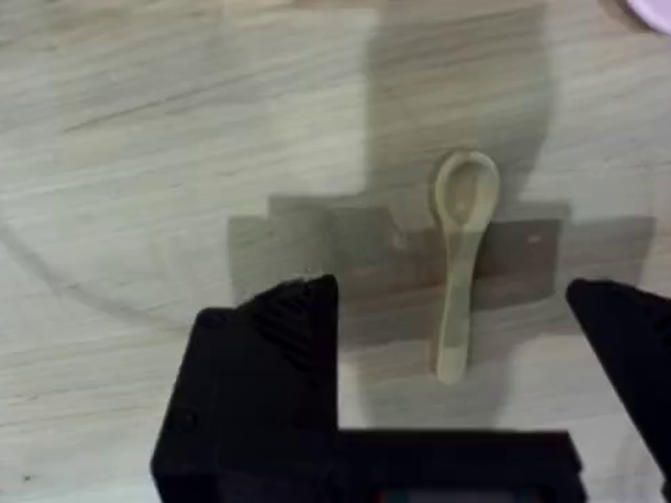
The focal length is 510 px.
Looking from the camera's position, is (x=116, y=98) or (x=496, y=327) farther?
(x=496, y=327)

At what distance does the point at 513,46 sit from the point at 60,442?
273mm

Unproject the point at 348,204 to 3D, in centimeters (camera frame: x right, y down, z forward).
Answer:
(0.5, -1.9, 20.8)

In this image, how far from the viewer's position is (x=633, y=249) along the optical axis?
0.22 metres

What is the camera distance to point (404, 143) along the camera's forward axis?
0.20 meters

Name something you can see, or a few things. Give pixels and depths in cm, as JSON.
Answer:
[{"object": "small wooden spoon", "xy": [459, 252], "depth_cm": 21.8}]

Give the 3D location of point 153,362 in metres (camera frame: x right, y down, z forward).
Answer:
(-0.085, 0.052, 0.237)

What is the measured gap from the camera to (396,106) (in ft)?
0.63

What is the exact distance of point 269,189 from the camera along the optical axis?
0.20m

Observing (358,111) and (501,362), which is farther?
(501,362)

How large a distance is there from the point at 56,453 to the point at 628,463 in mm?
302

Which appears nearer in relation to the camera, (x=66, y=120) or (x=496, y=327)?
(x=66, y=120)

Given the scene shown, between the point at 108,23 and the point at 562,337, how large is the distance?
229mm

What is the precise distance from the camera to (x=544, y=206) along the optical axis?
0.691 ft

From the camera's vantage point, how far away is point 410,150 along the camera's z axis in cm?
19.9

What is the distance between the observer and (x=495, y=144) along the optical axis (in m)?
0.20

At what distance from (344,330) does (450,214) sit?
0.233 feet

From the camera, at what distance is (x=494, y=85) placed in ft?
0.62
